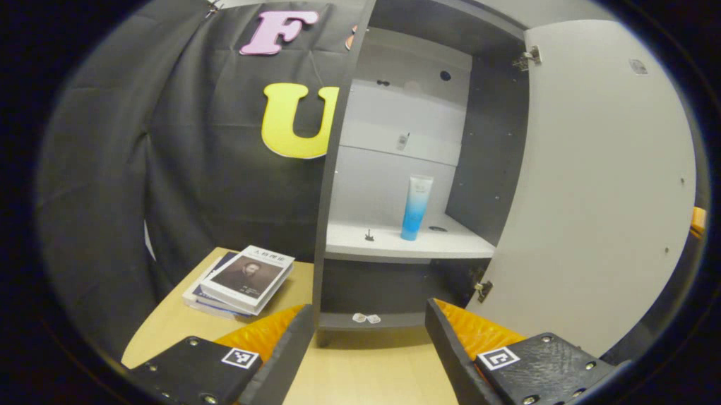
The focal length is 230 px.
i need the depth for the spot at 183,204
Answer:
88.1cm
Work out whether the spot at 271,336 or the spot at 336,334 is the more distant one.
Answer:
the spot at 336,334
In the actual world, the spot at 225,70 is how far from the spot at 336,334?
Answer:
139.8cm
